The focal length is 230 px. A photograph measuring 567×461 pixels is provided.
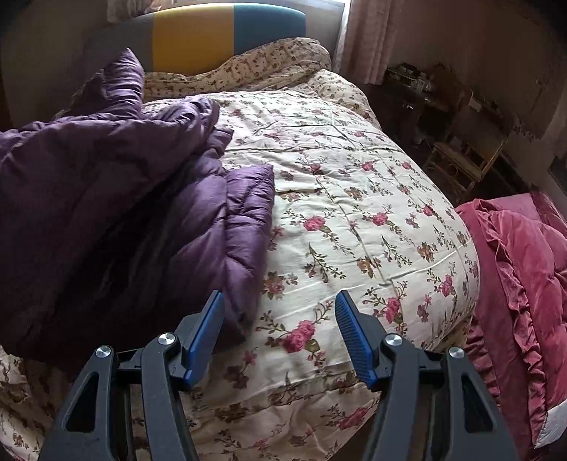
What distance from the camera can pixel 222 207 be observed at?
0.17 m

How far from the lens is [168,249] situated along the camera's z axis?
0.14 meters

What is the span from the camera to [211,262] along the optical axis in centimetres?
14.1

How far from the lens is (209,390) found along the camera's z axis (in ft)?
0.43

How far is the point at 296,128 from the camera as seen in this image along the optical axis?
401mm

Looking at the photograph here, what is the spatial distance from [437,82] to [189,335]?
6.878ft

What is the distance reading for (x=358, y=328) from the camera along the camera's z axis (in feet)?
0.28

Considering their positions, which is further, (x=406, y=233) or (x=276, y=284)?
(x=406, y=233)

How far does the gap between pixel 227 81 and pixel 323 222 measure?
923 mm

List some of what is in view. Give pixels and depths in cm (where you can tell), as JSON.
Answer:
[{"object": "floral cover", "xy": [360, 213], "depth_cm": 26.6}, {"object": "jacket", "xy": [103, 198]}, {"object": "pink ruffled quilt", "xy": [531, 288]}]

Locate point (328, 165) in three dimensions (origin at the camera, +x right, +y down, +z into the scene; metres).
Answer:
(0.067, -0.096, 0.328)

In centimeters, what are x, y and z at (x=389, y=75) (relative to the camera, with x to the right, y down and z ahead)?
(71.2, -103.5, 115.2)

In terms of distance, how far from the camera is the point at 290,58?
86.4 cm

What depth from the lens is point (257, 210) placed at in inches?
7.42

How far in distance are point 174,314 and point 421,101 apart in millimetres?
1577

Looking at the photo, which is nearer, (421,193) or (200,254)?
(200,254)

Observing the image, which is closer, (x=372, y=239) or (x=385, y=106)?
(x=372, y=239)

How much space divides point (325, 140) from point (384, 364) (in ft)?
1.23
